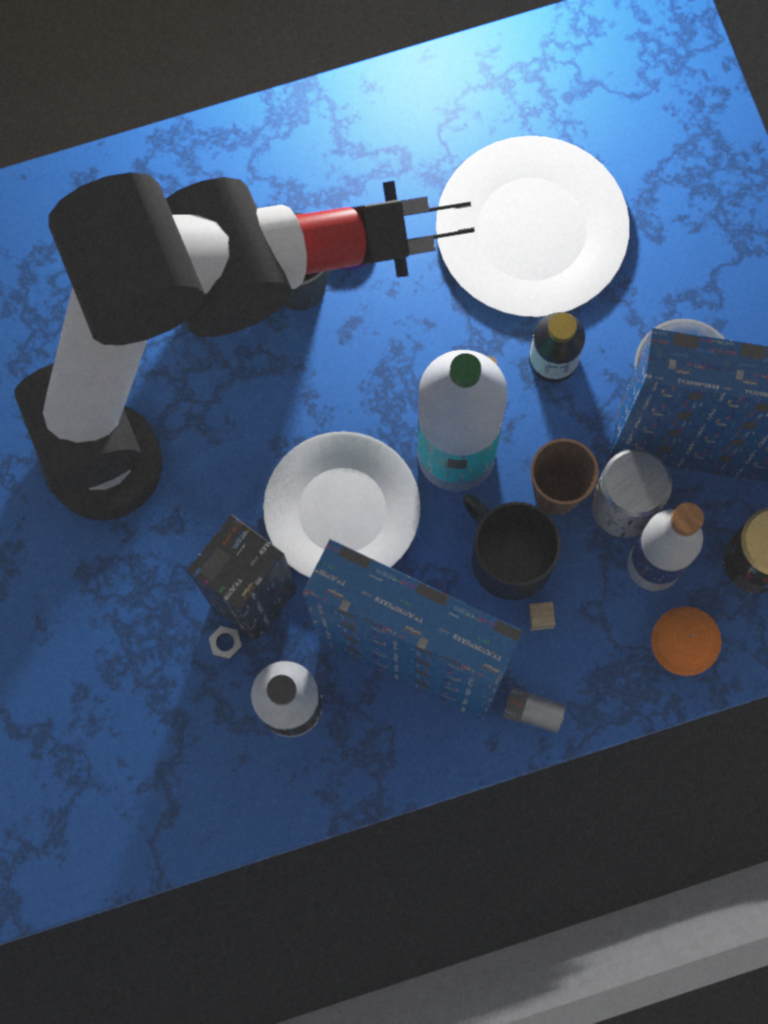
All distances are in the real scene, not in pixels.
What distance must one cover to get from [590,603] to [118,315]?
2.307 feet

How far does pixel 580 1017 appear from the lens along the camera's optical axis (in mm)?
1277

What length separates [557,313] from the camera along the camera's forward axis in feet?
5.89

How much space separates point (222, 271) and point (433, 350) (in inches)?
19.39

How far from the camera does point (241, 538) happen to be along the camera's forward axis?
165.3 cm

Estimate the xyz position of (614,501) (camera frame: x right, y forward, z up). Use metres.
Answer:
(0.242, 1.753, 0.011)

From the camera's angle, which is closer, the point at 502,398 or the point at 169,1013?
the point at 502,398

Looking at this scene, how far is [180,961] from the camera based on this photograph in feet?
8.23

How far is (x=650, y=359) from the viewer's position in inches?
63.27

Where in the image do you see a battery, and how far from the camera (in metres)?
[534,710], 1.781 metres

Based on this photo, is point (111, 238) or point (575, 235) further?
point (575, 235)

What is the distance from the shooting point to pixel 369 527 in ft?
6.10

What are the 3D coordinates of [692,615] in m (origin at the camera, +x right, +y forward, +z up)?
(0.328, 1.773, -0.110)

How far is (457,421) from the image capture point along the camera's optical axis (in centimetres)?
163.1

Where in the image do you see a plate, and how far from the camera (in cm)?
(533, 226), 193.7 cm

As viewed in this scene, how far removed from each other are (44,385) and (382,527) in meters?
0.41

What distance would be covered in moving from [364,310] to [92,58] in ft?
3.86

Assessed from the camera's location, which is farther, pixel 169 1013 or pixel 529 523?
pixel 169 1013

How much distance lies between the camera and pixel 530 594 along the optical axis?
1.83 m
